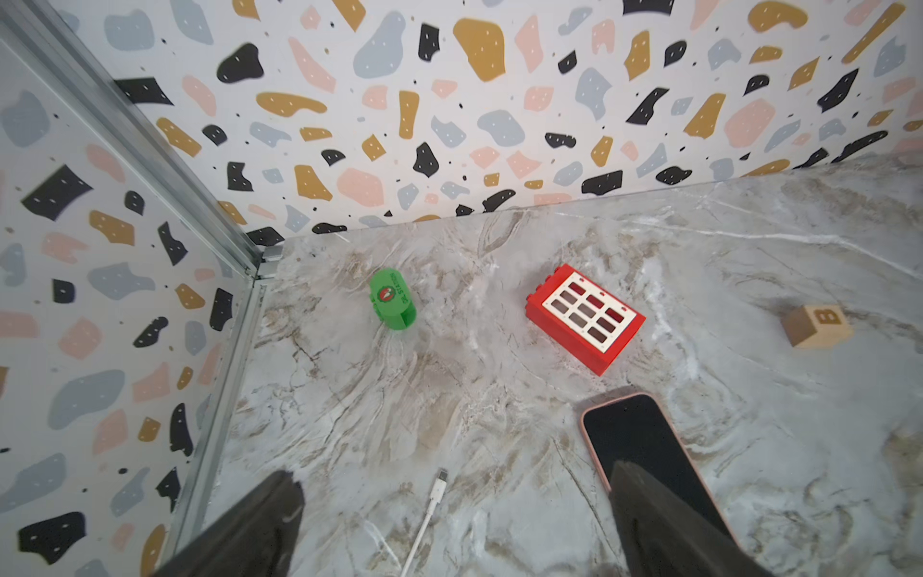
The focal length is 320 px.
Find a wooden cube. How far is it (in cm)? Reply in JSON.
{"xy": [815, 325], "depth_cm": 29.7}
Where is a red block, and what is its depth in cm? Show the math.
Pixel: (591, 323)
Edge pixels: (558, 343), (602, 289)
Size in the image = √((602 - 558)² + (343 - 289)²) = 70 px
Real size ≈ 6.9 cm
Depth = focal length × real size / size in the image = 320 × 6.9 / 70 = 31.5 cm
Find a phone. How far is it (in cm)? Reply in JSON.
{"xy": [626, 427], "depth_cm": 28.6}
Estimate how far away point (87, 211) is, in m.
0.300
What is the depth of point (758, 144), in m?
0.431
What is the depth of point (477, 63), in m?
0.327
